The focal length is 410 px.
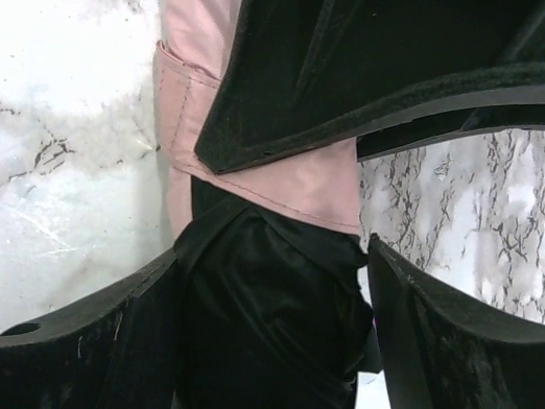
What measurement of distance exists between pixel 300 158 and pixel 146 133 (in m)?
0.07

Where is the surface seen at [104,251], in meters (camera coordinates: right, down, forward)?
(-0.059, 0.017, 0.150)

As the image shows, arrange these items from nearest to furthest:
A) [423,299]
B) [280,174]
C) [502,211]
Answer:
[423,299], [280,174], [502,211]

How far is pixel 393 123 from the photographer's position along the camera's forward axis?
8.9 cm

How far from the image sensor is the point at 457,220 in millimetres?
179

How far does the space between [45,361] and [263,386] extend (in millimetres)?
66

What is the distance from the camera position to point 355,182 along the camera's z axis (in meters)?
0.12

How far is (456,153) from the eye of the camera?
174 millimetres

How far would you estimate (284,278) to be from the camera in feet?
0.37

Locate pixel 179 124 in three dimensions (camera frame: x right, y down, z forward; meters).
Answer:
(-0.028, -0.024, 0.124)

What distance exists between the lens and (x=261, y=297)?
11.3 centimetres

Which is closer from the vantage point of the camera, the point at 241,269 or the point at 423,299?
the point at 423,299

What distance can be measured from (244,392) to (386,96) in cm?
8.7

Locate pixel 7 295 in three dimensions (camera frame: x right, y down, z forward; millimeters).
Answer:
(-90, 31, 145)

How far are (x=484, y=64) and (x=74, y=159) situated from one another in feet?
0.42

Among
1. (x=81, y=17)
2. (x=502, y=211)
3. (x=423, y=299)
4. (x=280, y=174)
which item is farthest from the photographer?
(x=502, y=211)

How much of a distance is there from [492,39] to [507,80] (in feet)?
0.04

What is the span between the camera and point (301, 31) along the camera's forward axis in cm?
9.6

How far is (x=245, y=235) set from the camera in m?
0.11

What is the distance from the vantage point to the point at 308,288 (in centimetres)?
11.2

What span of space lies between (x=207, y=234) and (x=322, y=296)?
0.120 feet

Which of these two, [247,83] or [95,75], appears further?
[95,75]

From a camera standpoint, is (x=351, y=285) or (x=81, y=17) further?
(x=81, y=17)
